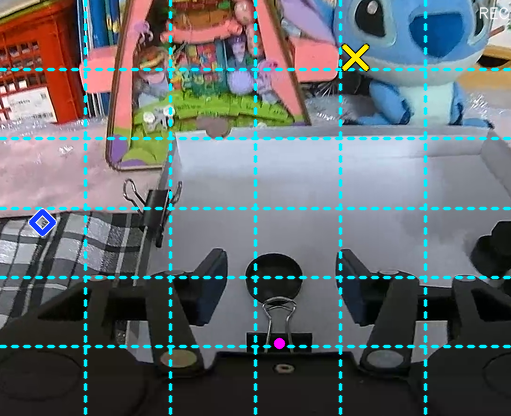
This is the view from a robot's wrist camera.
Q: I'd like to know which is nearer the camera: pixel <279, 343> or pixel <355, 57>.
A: Pixel <279, 343>.
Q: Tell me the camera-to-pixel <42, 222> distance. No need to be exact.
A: 0.23 m.
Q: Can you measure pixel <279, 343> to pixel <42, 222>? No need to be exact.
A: 0.19 m.
